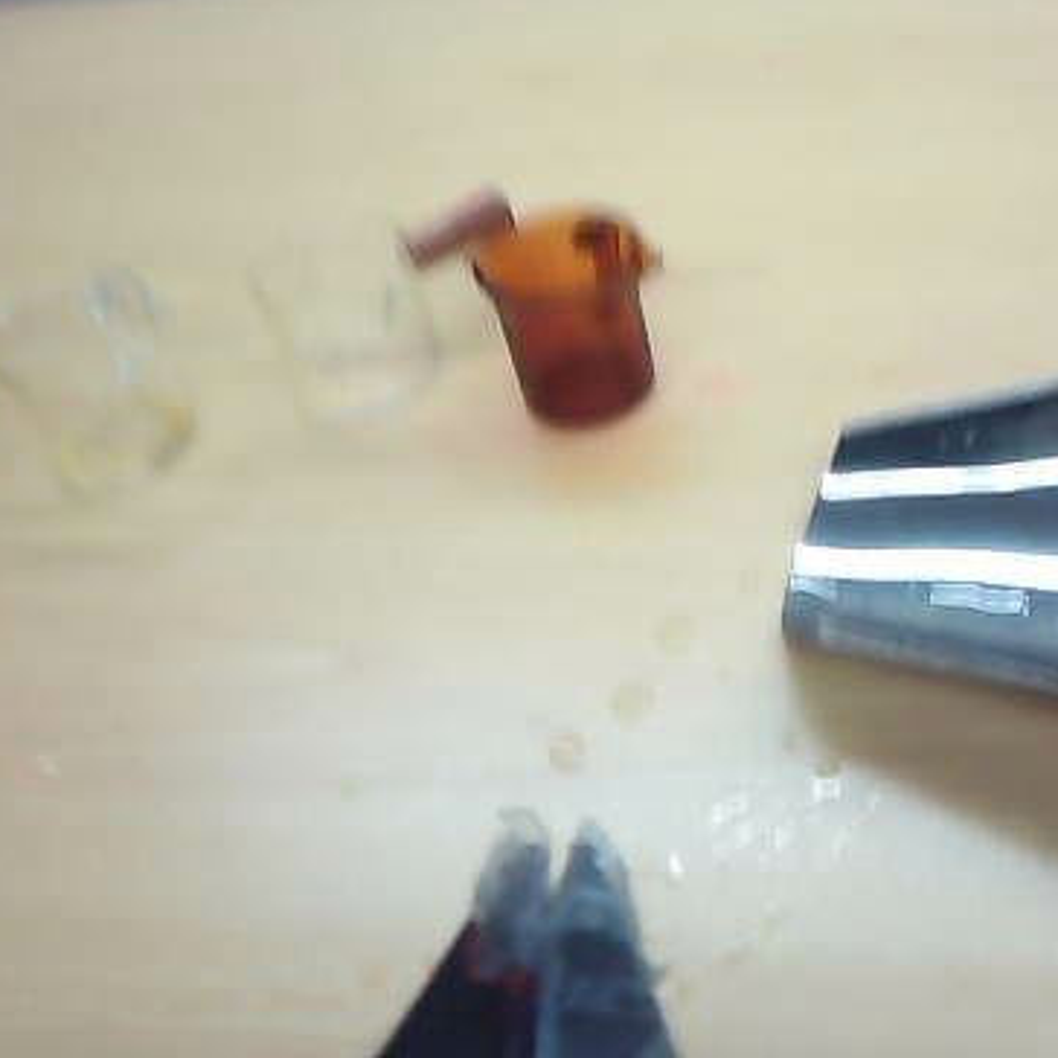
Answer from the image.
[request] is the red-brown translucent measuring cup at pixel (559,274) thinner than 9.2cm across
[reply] Yes
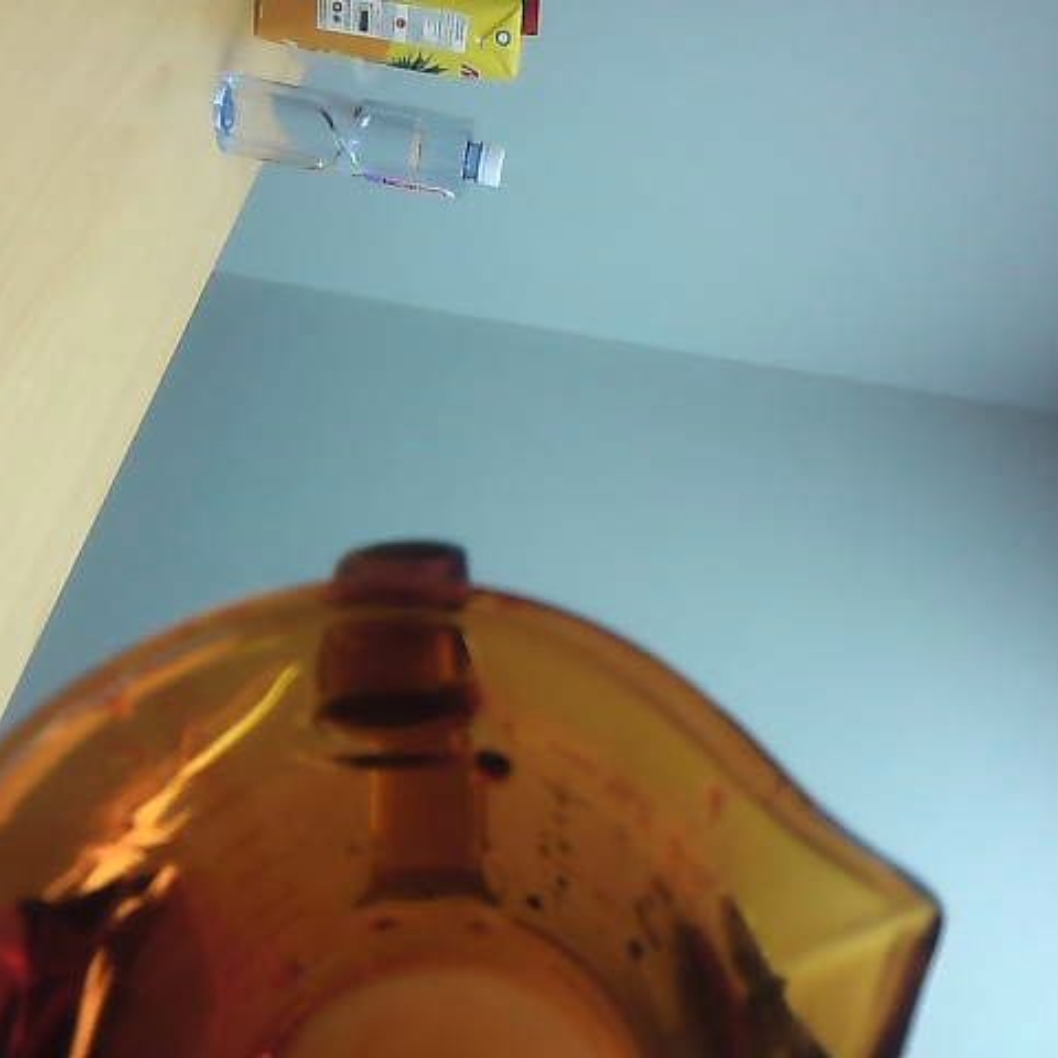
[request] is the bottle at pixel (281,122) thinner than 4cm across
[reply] No
